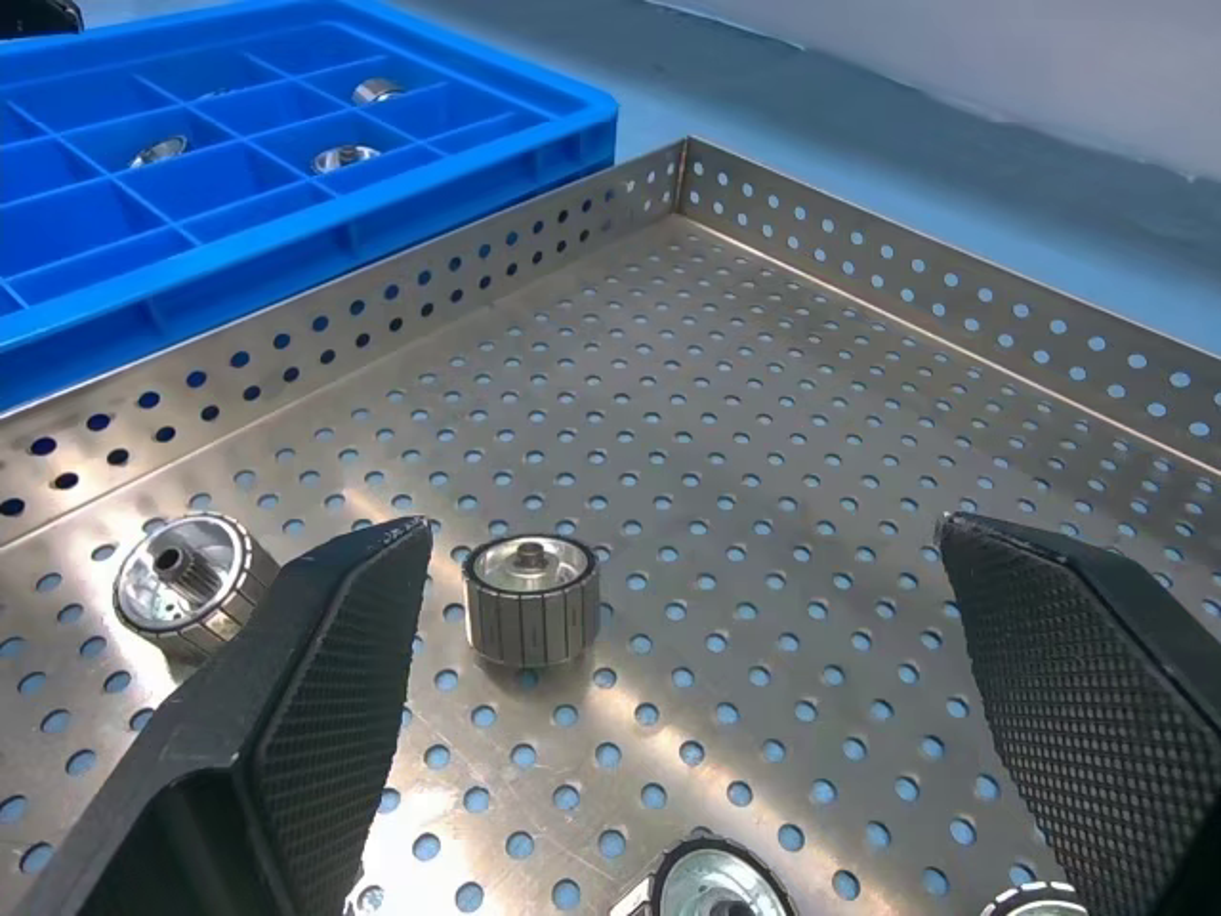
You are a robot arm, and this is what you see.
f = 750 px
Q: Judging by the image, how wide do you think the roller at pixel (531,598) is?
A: About 3.5 centimeters
